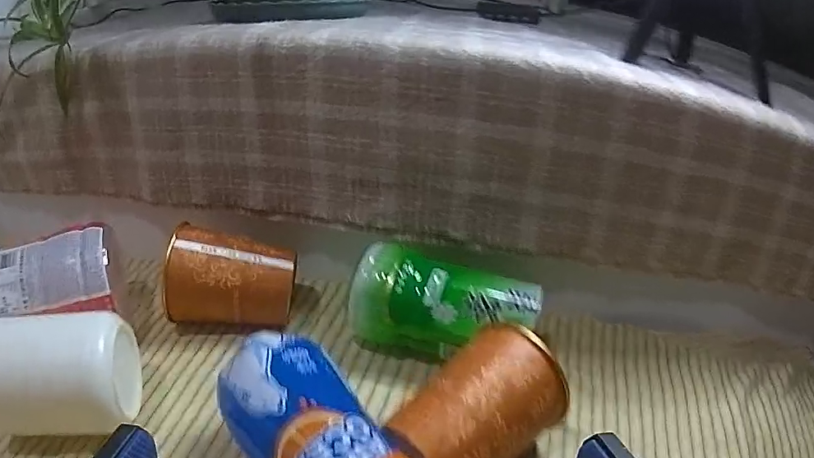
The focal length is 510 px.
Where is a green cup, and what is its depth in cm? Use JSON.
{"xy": [435, 299], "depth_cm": 30.0}
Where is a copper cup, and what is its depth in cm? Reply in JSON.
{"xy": [482, 410], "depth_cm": 22.6}
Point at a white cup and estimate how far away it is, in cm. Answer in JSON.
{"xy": [53, 375], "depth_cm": 22.9}
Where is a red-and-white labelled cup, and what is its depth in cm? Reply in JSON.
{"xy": [50, 270], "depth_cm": 28.7}
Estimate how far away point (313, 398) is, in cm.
22.4
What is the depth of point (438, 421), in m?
0.224
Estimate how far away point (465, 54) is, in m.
0.275
